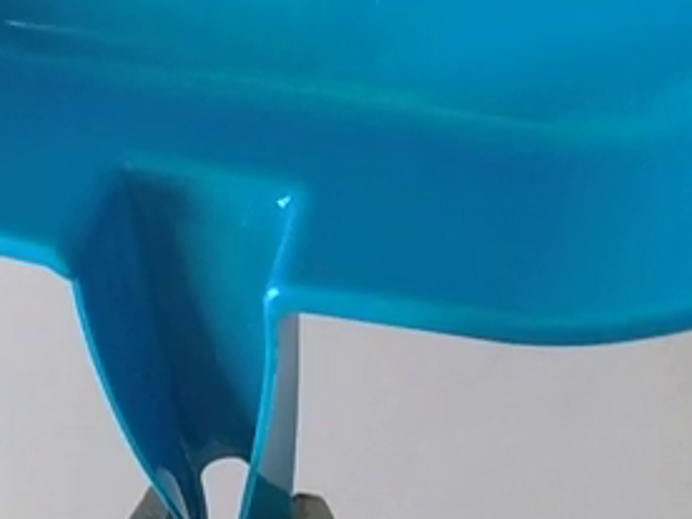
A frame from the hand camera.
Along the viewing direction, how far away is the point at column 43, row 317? 28.3 cm
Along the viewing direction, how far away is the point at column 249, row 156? 10.2 cm
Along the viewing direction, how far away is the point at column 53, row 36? 11.1 cm
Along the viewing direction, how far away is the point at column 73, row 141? 10.2 cm
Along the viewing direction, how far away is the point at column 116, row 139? 10.3 cm
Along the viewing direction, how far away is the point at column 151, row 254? 10.3 cm
